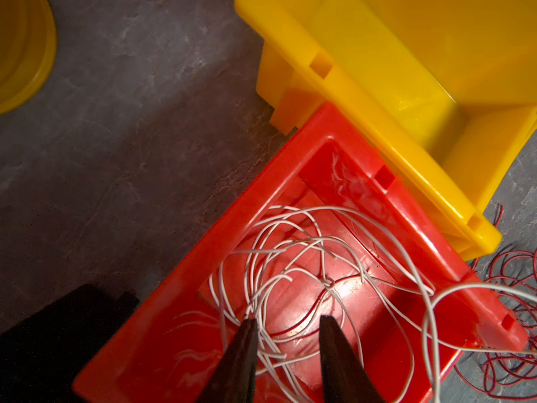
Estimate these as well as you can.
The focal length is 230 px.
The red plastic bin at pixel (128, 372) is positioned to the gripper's left.
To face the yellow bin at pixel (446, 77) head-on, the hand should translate 119 millimeters to the right and 88 millimeters up.
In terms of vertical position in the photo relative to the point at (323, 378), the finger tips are further up.
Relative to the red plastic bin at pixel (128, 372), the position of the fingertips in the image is higher.
